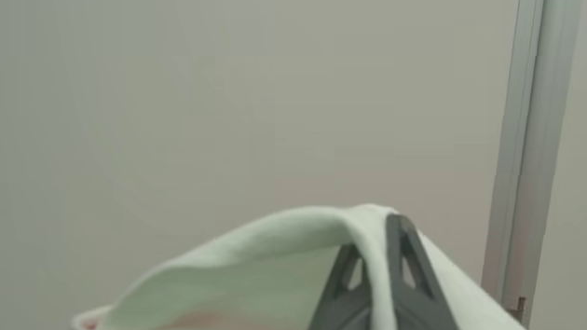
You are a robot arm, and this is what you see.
* **Euclidean the light metal strip at (533, 92)–the plain pale wall at (76, 45) (millimetres):** 398
* **line length the point at (531, 311) to the point at (30, 281) (millimetres):** 461
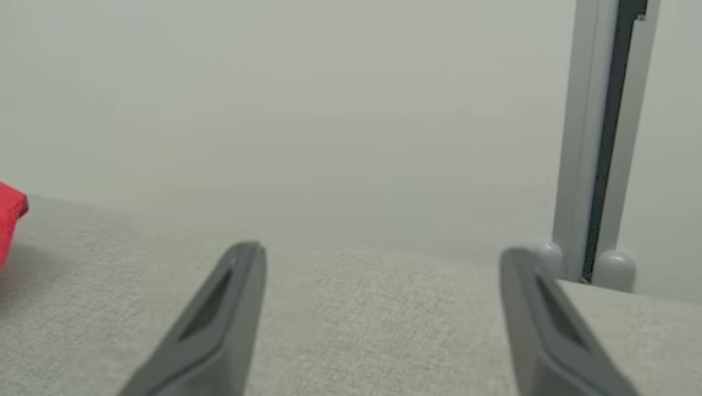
* **Euclidean the point at (532, 284)–the white vertical post at (618, 29) (millimetres):** 494
* **line length the point at (510, 227) to the point at (90, 256) (millimetres):** 404
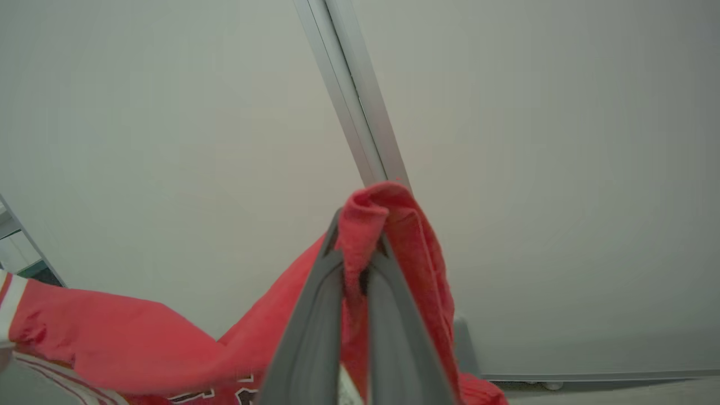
* **Euclidean the point at (427, 104)–the point at (225, 252) (millimetres):** 455
* **line length the point at (338, 180) to the point at (539, 136) (millimetres):** 278
